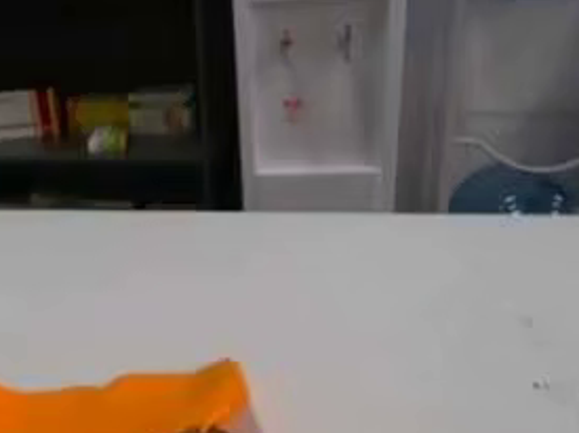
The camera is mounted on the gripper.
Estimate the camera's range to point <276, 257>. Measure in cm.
around 36 centimeters

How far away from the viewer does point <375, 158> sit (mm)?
around 1386 millimeters

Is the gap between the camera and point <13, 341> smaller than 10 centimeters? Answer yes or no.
no

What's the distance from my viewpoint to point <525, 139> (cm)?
around 172 centimeters

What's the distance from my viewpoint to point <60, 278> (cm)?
around 35 centimeters

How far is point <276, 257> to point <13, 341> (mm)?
around 140 millimeters

